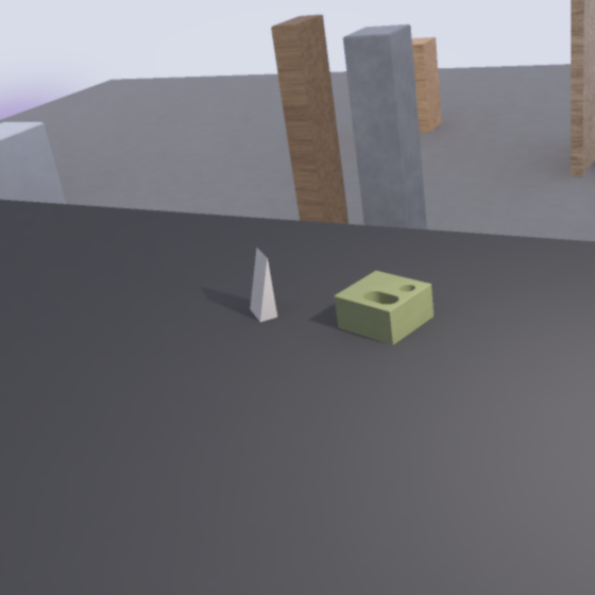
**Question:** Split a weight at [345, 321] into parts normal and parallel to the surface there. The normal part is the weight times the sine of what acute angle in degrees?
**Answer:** Roughly 0 degrees.

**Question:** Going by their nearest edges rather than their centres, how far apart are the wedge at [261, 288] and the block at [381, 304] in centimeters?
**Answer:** Roughly 9cm.

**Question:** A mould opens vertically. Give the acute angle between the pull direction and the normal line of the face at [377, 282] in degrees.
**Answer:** Roughly 0 degrees.

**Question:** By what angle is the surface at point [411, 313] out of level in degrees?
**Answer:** Roughly 90 degrees.

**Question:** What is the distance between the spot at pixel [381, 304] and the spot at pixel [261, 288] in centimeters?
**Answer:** Roughly 17cm.

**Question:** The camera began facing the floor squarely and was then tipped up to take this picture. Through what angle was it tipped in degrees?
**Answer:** Roughly 65 degrees.

